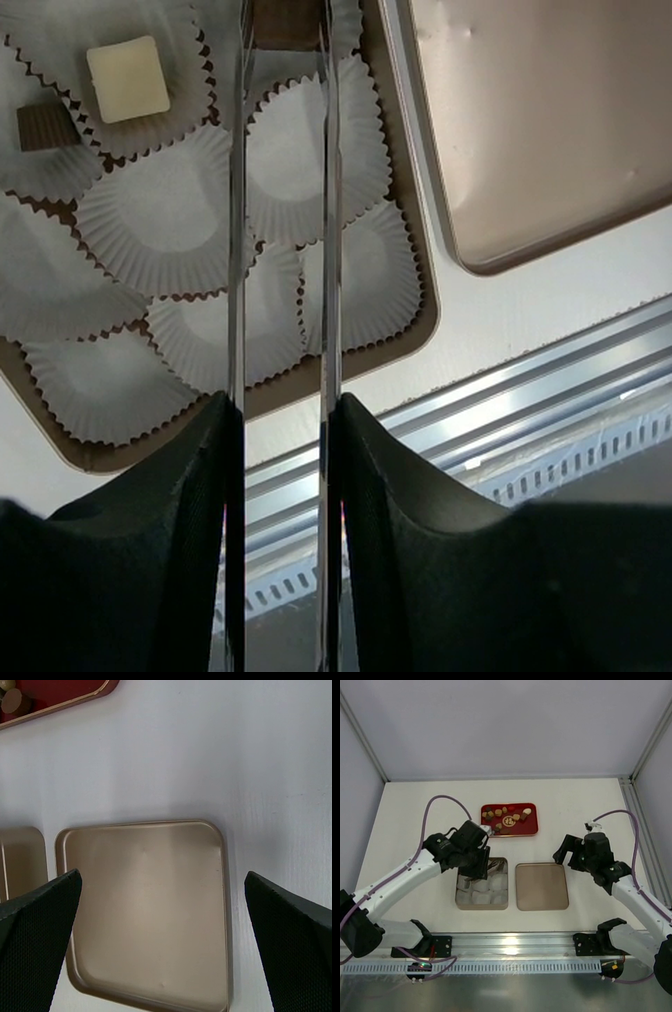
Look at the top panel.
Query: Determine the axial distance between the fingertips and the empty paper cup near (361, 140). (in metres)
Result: 0.142
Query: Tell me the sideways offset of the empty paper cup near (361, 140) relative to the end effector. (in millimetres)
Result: 34 right
